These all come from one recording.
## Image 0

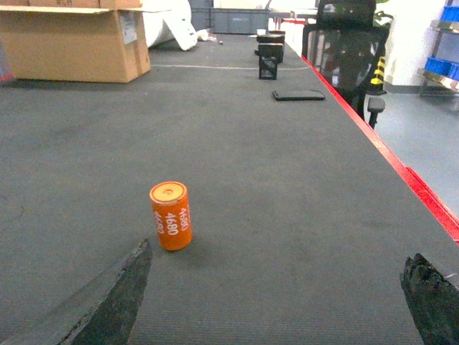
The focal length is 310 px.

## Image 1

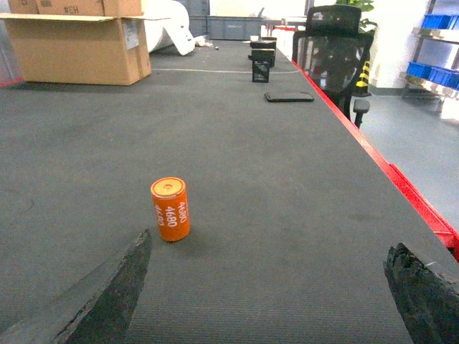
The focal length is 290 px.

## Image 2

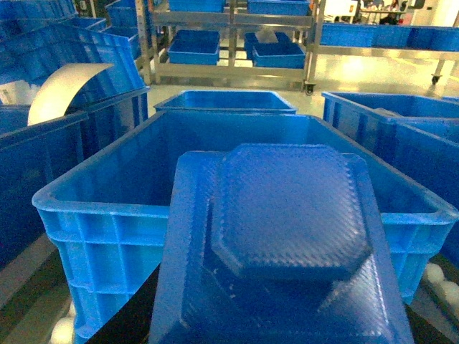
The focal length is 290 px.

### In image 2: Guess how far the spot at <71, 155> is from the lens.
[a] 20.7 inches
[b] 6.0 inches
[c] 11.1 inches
a

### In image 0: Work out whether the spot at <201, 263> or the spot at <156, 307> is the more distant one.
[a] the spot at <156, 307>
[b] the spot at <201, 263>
b

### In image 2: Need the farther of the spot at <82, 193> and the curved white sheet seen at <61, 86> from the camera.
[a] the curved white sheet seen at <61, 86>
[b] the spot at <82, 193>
a

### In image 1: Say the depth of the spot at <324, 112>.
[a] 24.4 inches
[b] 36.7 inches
b

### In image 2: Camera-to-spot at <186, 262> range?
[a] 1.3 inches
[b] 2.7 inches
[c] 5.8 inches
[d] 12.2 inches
b

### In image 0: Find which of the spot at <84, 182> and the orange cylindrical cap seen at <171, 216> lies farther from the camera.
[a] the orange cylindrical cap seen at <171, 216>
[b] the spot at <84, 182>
b

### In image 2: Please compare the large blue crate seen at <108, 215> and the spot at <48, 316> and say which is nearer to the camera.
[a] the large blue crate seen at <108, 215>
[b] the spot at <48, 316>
a

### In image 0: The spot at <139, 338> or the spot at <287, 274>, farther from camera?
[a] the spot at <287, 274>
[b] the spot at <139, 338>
a

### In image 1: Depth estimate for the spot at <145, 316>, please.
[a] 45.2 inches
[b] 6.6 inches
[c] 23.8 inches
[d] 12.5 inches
d

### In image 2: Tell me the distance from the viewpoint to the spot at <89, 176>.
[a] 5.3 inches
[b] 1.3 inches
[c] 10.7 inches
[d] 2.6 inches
c

